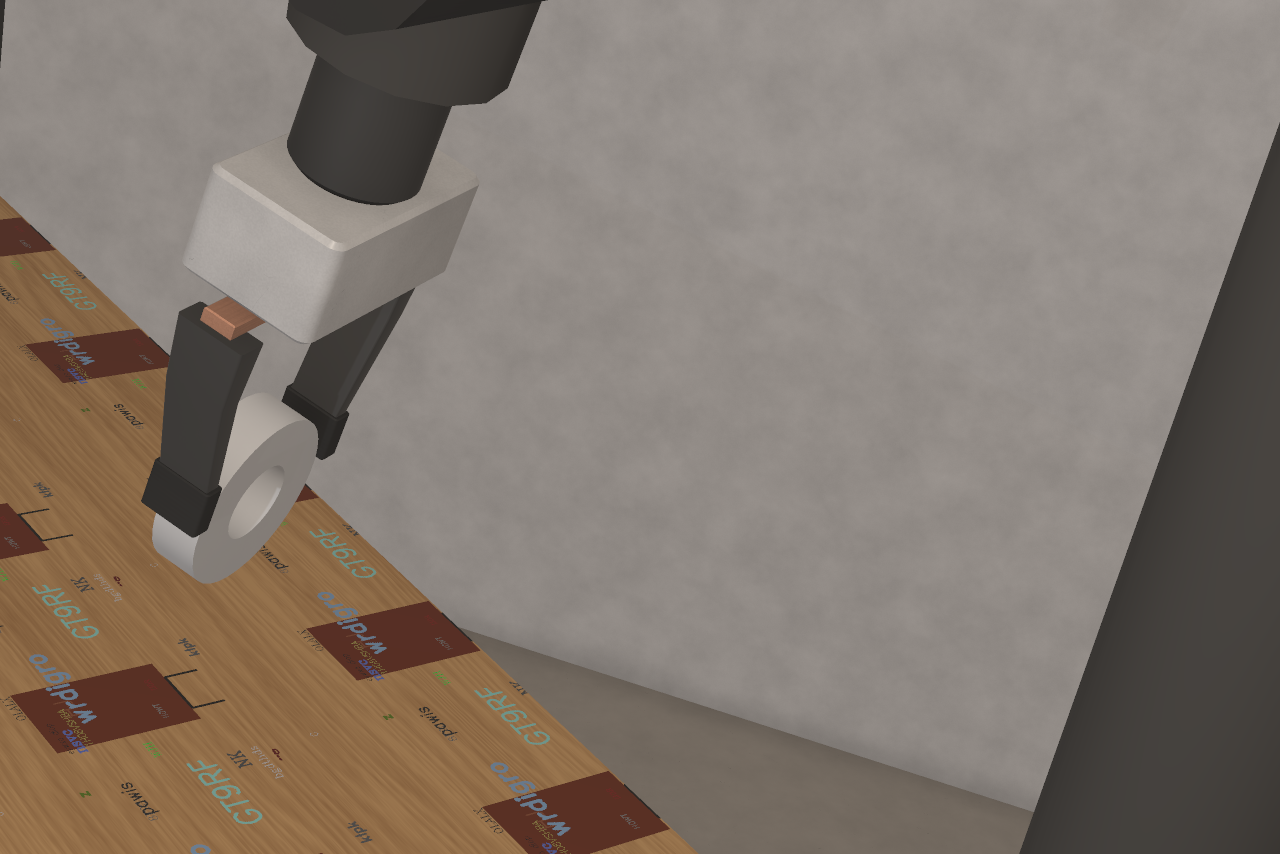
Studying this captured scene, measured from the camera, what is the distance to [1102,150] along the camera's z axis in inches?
105.83

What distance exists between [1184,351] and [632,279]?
0.590 meters

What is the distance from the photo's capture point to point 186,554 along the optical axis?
3.159 ft

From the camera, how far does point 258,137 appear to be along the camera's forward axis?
295.6 cm

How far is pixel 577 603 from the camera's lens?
308.0cm

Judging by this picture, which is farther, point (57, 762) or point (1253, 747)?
point (57, 762)

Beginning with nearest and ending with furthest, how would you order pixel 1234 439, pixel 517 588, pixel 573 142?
pixel 1234 439
pixel 573 142
pixel 517 588

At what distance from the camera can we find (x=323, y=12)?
83.3 cm

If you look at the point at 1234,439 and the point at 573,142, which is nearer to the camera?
the point at 1234,439

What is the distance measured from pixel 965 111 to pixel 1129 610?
2050 mm

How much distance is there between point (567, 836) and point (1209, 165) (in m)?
1.575

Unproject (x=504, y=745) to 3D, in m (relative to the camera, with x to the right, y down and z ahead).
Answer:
(-0.068, 0.159, 1.337)

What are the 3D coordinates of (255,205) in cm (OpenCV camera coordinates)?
(-12.6, -7.3, 87.9)

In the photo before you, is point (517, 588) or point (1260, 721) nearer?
point (1260, 721)

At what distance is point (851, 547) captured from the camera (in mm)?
2949

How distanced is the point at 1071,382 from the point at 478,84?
1.996m

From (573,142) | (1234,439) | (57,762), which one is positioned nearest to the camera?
(1234,439)

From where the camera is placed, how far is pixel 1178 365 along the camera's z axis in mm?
2756

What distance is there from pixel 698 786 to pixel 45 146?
1.029 m

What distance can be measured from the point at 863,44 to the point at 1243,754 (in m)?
2.080

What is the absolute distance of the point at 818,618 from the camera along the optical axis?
2997 millimetres

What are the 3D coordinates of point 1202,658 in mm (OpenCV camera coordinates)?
(144, 59, 685)

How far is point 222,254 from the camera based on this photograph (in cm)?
89.3
